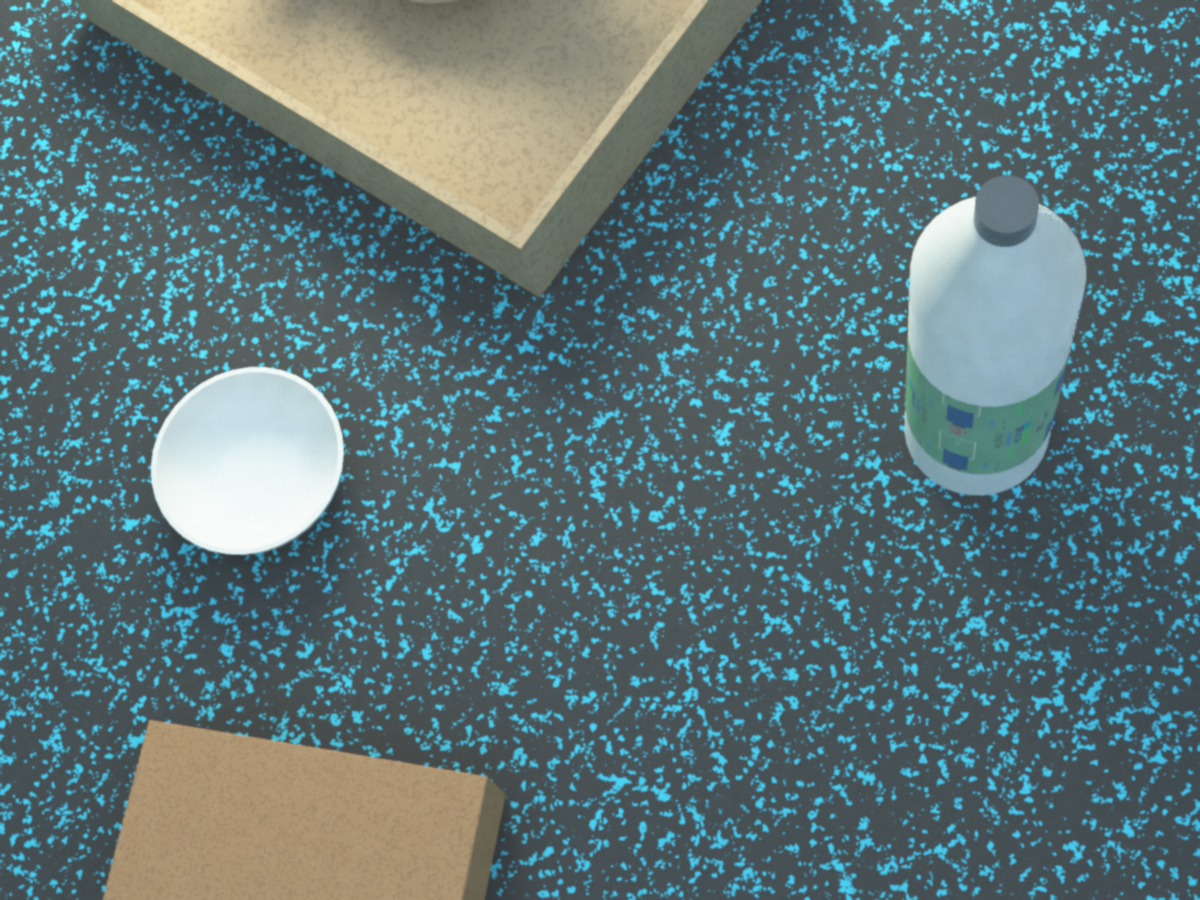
<question>Which of these is closer to the viewer: the bottle at (x=989, y=336) or the bowl at (x=247, y=461)?</question>
<answer>The bottle is nearer the lens.</answer>
<question>distance camera the point at (x=750, y=452)</question>
<answer>Around 4.1 feet.</answer>
<question>Give the depth of the point at (x=753, y=577) relative to the camera.</question>
<answer>I'd estimate 4.0 feet.</answer>
